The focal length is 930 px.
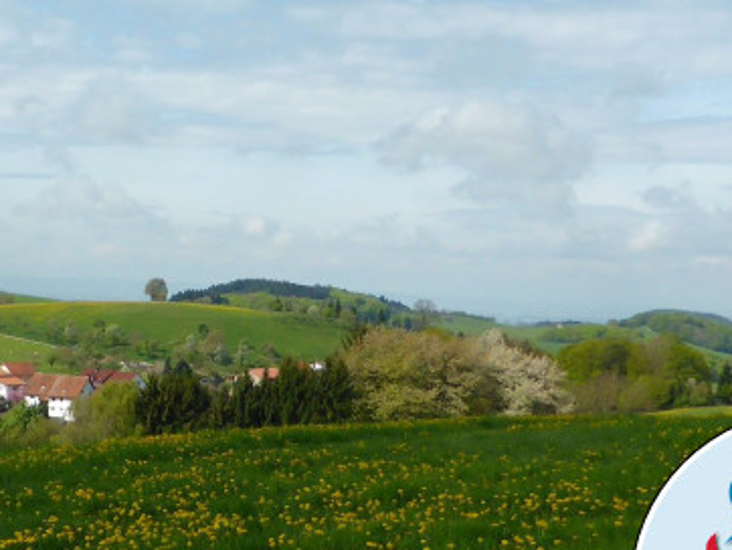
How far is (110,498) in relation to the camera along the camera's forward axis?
607 inches

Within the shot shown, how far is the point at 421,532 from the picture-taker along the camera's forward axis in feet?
38.1

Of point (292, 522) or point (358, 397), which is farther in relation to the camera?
point (358, 397)

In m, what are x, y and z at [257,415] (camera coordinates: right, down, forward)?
(-8.71, 10.91, 73.85)

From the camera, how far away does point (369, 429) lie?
31020 mm

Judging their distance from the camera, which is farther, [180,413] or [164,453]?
[180,413]

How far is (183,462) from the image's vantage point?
2110 centimetres

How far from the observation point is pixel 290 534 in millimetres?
12169

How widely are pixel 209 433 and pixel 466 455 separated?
8.64 metres

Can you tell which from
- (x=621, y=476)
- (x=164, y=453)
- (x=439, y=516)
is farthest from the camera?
(x=164, y=453)

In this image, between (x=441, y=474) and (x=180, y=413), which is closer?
(x=441, y=474)

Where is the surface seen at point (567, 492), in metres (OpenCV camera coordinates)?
(2.78, 3.09, 14.57)

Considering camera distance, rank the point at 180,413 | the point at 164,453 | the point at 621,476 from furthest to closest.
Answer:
the point at 180,413, the point at 164,453, the point at 621,476

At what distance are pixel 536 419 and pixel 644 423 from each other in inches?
283

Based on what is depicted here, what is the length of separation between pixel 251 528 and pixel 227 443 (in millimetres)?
11579

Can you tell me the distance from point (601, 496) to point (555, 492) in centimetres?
61

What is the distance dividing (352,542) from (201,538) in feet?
6.72

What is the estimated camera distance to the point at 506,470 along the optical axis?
17845 mm

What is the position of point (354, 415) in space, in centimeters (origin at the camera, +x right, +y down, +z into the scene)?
(-129, 1124, 7788)

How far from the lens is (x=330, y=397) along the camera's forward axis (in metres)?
73.6

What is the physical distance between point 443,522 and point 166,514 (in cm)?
434

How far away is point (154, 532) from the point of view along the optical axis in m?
12.3

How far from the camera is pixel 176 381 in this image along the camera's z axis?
6933 centimetres
